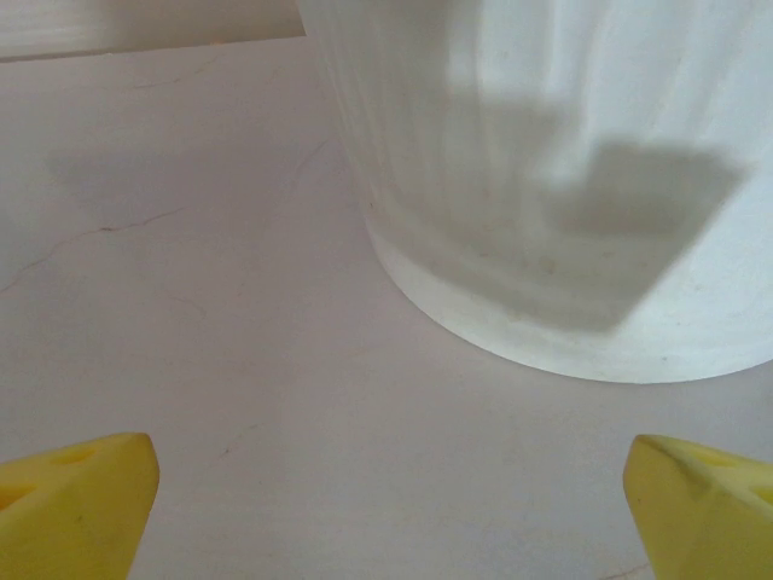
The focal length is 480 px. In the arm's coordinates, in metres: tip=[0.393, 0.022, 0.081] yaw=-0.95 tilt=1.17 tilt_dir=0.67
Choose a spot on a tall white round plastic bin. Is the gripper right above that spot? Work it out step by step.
Tall white round plastic bin: pixel (562, 157)
Where the gripper would land: (415, 540)
Gap right in the picture ≈ 0.039 m
Gap up in the picture ≈ 0.052 m
Picture right, in the arm's axes = (cos(yaw), sin(yaw)) = (cos(-0.95), sin(-0.95)) = (0.582, -0.813)
Picture up, in the arm's axes = (-sin(yaw), cos(yaw)) = (0.813, 0.582)
Move = gap right · picture right + gap up · picture up = 0.039 · (0.582, -0.813) + 0.052 · (0.813, 0.582) = (0.065, -0.001) m
New position = tip + move = (0.393, 0.022) + (0.065, -0.001) = (0.458, 0.021) m
Length of the move = √(0.065² + (-0.001)²) = 0.065 m
Lined up (within 0.02 m)? 0.065 ≥ 0.02, so no
